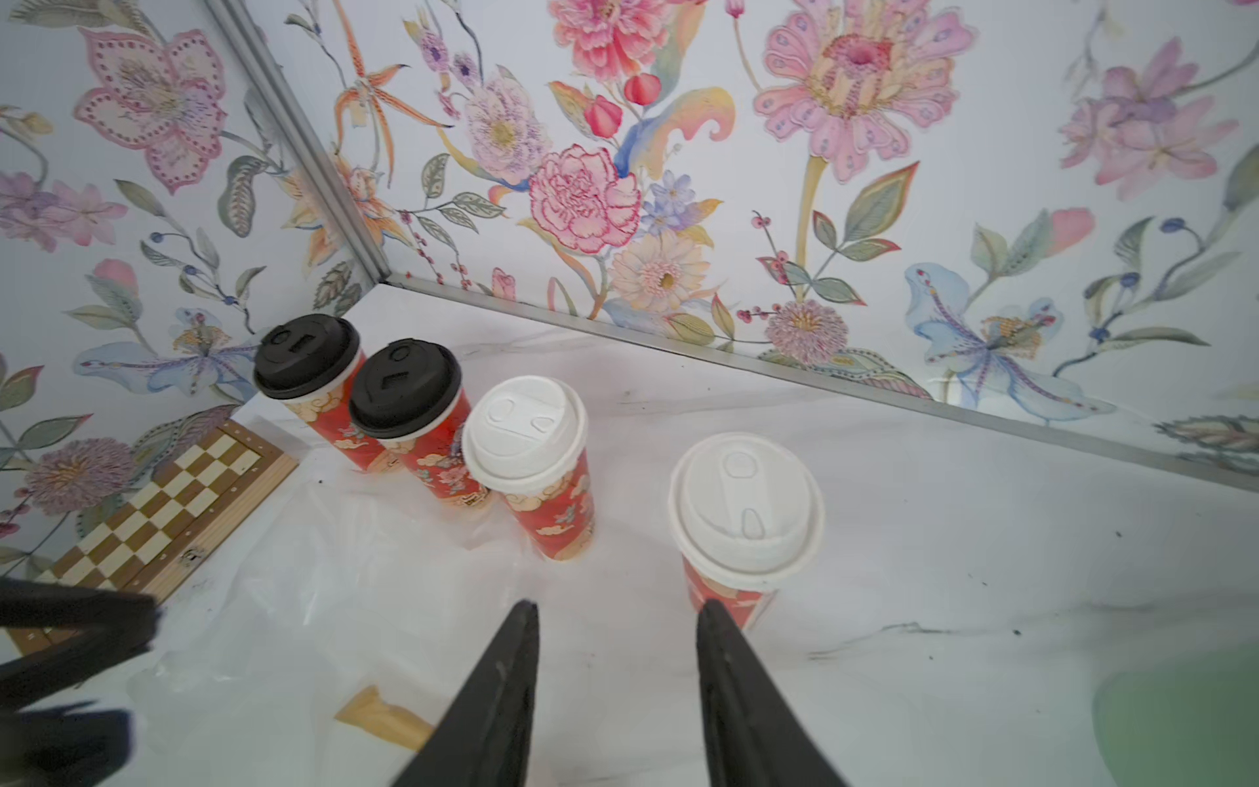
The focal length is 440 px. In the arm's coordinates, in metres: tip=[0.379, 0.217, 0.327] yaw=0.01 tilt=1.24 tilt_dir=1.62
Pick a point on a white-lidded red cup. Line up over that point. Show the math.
White-lidded red cup: at (746, 510)
Going straight down, the gripper lands at: (665, 776)
Offset right in the image: about 0.057 m
Offset up in the image: about 0.092 m
Image right, in the arm's axes = (cos(yaw), sin(yaw)) = (cos(0.01), sin(0.01)) = (1.000, 0.010)
Image up, in the arm's axes = (-sin(yaw), cos(yaw)) = (-0.010, 1.000)
Move = offset right * image right + offset up * image up = 0.057 * (1.000, 0.010) + 0.092 * (-0.010, 1.000) = (0.056, 0.093) m
New position = tip + move = (0.379, 0.217) + (0.056, 0.093) = (0.435, 0.310) m
Distance to move = sqrt(0.056^2 + 0.093^2) = 0.109 m
Lined up before the move (within 0.02 m)? 0.109 >= 0.02, so no
